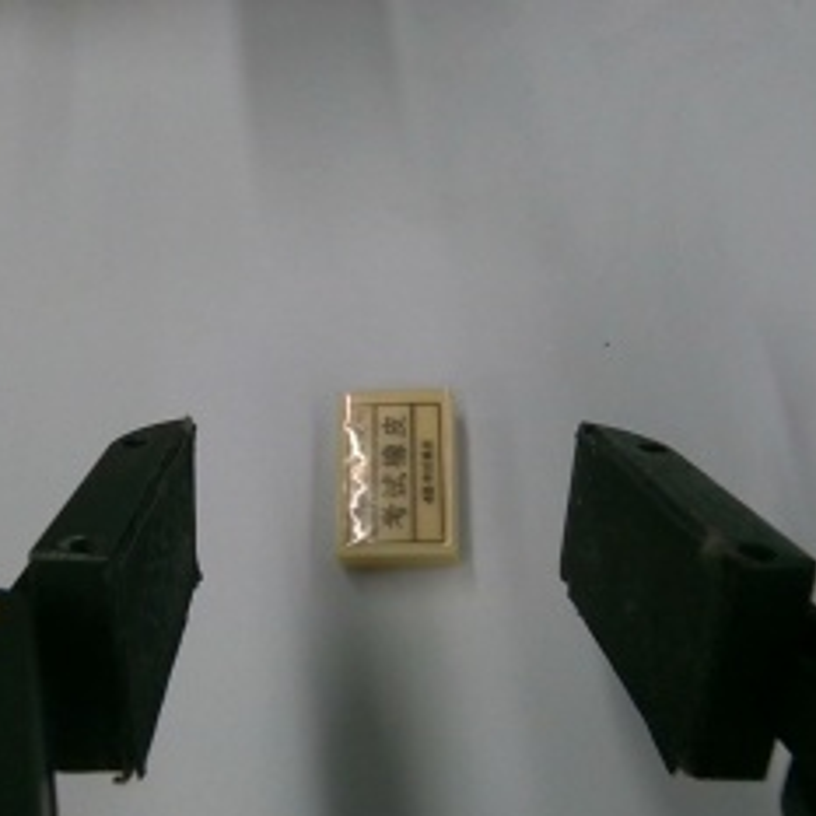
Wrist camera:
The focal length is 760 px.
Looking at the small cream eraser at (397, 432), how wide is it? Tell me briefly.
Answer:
The physical width of the small cream eraser at (397, 432) comes out to 2.1 cm.
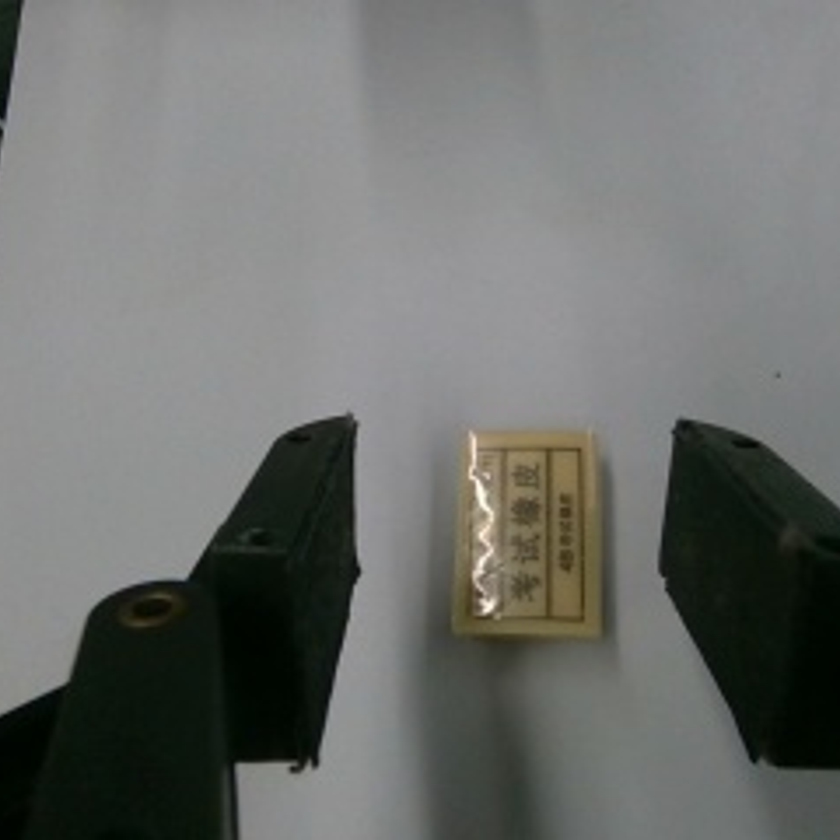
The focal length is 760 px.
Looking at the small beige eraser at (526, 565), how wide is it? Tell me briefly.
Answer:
The physical width of the small beige eraser at (526, 565) comes out to 2.2 cm.
